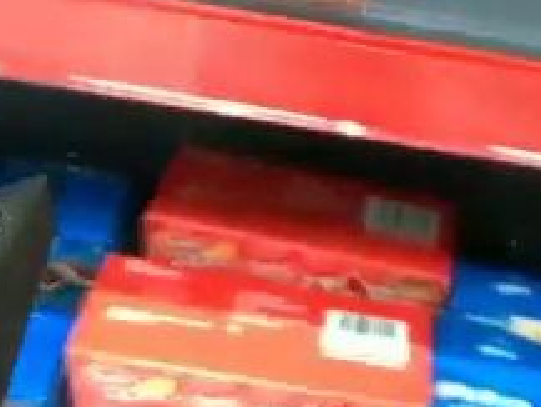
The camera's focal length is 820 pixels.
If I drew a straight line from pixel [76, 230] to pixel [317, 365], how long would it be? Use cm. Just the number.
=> 24.6
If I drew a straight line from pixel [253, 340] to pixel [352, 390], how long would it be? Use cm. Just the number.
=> 7.6
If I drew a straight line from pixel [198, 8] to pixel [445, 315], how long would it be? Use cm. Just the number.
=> 35.2
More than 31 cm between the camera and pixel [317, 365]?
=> yes
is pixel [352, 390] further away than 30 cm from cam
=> yes
